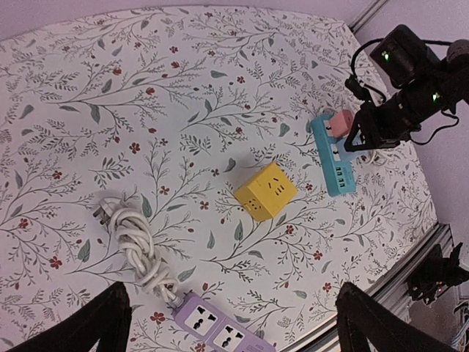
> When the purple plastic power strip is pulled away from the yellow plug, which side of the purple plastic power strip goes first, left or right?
left
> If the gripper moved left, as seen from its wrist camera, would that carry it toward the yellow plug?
no
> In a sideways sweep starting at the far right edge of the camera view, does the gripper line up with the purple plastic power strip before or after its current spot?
after
